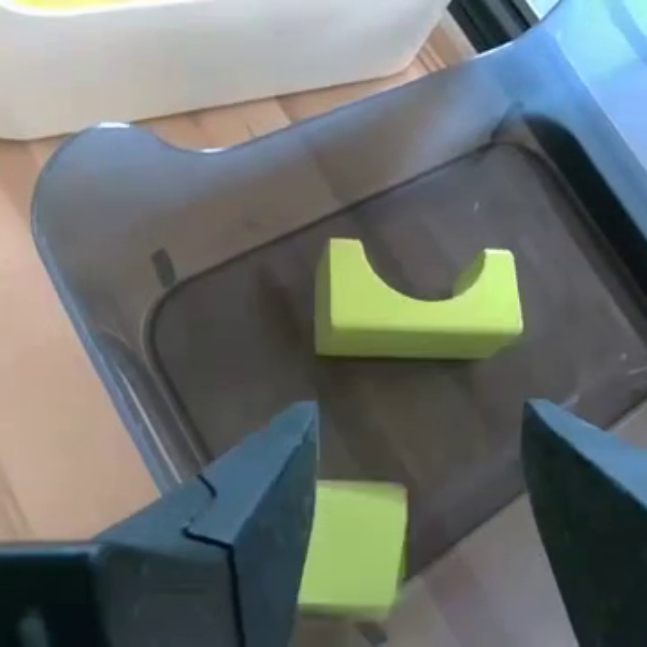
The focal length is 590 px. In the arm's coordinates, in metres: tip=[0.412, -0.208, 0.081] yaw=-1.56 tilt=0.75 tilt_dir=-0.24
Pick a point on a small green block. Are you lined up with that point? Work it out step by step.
Small green block: at (356, 513)
Going straight down, the gripper lands at: (343, 477)
Offset right in the picture ≈ -0.001 m
Offset up in the picture ≈ -0.013 m
Picture right, in the arm's axes = (cos(yaw), sin(yaw)) = (cos(-1.56), sin(-1.56)) = (0.011, -1.000)
Picture up, in the arm's axes = (-sin(yaw), cos(yaw)) = (1.000, 0.011)
Move = offset right * picture right + offset up * picture up = -0.001 * (0.011, -1.000) + (-0.013) * (1.000, 0.011) = (-0.013, 0.001) m
New position = tip + move = (0.412, -0.208) + (-0.013, 0.001) = (0.399, -0.207) m
Distance to move = sqrt((-0.013)^2 + 0.001^2) = 0.013 m
Lined up (within 0.02 m)? 0.013 < 0.02, so yes
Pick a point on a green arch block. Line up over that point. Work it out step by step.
Green arch block: at (419, 310)
Going straight down, the gripper lands at: (343, 477)
Offset right in the picture ≈ 0.017 m
Offset up in the picture ≈ 0.046 m
Picture right, in the arm's axes = (cos(yaw), sin(yaw)) = (cos(-1.56), sin(-1.56)) = (0.011, -1.000)
Picture up, in the arm's axes = (-sin(yaw), cos(yaw)) = (1.000, 0.011)
Move = offset right * picture right + offset up * picture up = 0.017 * (0.011, -1.000) + 0.046 * (1.000, 0.011) = (0.046, -0.016) m
New position = tip + move = (0.412, -0.208) + (0.046, -0.016) = (0.458, -0.224) m
Distance to move = sqrt(0.046^2 + (-0.016)^2) = 0.049 m
Lined up to begin with (within 0.02 m)? 0.049 >= 0.02, so no
